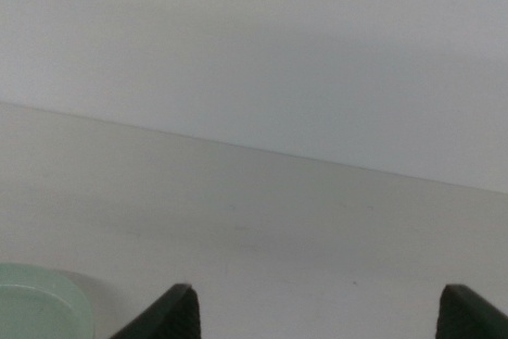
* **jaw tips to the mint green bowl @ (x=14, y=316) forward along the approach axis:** 243 mm
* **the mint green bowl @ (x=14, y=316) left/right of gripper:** left
